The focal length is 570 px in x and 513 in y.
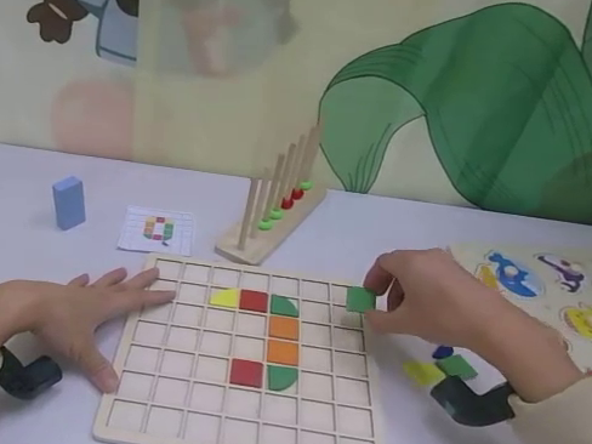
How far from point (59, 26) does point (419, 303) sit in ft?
1.589

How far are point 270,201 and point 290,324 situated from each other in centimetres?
16.5

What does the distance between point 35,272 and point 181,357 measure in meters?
0.175

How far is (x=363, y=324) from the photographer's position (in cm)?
54.6

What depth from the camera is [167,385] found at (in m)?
0.451

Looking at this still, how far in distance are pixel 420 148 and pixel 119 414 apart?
472 mm

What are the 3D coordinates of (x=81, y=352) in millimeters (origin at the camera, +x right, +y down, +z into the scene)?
(-169, 115, 429)

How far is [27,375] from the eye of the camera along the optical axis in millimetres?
395

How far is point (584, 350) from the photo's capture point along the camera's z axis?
1.914 ft

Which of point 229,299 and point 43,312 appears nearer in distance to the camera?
point 43,312

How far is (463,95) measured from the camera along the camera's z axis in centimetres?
66.2

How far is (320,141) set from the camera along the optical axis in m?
0.696

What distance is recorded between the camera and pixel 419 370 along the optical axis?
524 mm

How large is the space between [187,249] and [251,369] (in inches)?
6.67

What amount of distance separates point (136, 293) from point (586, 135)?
526 millimetres

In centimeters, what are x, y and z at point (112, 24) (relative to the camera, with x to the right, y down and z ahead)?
(-19.8, -23.8, 59.7)

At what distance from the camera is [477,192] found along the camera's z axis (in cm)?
75.8

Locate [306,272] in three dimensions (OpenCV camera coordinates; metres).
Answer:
(0.009, 0.057, 0.596)

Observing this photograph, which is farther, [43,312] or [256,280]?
[256,280]

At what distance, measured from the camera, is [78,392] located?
430mm
